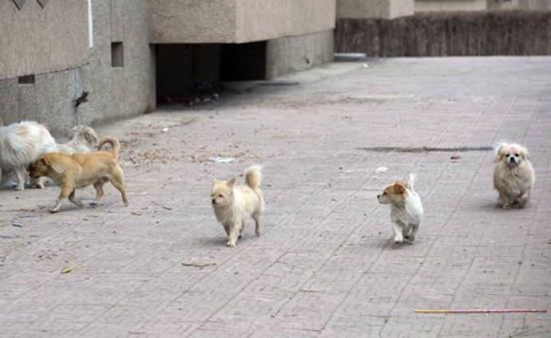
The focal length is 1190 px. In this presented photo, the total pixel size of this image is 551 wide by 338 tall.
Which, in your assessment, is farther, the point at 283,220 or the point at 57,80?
the point at 57,80

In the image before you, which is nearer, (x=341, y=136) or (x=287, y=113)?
(x=341, y=136)

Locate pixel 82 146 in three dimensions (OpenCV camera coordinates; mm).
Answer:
(-2453, -284, 15109)

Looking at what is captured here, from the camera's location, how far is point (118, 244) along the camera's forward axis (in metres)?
11.0

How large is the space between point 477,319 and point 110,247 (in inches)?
158

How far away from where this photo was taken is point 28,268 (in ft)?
32.9

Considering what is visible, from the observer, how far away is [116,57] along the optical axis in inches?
869

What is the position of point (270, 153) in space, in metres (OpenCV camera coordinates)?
(-0.08, -0.22, 17.31)

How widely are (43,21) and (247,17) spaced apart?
368 inches

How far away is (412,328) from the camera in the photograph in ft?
25.9

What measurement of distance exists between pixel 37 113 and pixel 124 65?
428cm

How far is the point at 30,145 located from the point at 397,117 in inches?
361

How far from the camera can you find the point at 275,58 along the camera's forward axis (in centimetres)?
3153

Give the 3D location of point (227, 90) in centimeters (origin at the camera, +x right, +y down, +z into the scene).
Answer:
(-113, -186, 2830)

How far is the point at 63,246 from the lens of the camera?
10.9 m

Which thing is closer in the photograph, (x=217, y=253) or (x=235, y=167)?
(x=217, y=253)

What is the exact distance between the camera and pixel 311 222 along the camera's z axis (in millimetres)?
11945

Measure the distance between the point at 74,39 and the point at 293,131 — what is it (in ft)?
16.5

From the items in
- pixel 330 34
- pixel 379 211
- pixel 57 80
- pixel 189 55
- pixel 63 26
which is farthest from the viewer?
pixel 330 34

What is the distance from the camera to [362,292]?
895 centimetres

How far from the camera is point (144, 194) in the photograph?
1382 cm

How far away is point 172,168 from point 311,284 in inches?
274

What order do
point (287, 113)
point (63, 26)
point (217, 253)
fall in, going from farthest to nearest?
point (287, 113) → point (63, 26) → point (217, 253)
